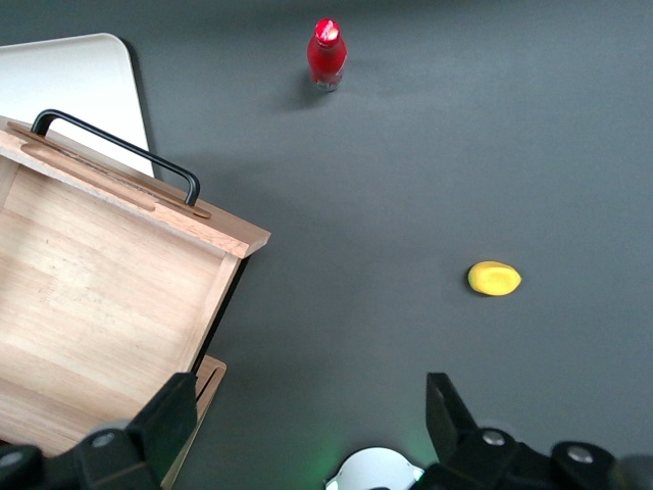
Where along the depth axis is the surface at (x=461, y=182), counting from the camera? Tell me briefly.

Around 65.7 centimetres.

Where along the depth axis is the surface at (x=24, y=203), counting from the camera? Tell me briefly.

Around 44.4 centimetres.

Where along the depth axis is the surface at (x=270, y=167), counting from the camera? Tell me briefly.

Around 64.7 centimetres.

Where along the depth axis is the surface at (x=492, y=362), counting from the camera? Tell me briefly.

Around 71.2 centimetres.

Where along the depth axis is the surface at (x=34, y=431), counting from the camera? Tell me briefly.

Around 41.8 centimetres.

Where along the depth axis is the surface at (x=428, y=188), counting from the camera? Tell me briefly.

Around 65.8 centimetres.

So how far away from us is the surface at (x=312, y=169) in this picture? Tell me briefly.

Close to 64.9 centimetres.

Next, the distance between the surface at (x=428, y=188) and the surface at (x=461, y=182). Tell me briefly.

They're about 5.7 centimetres apart.

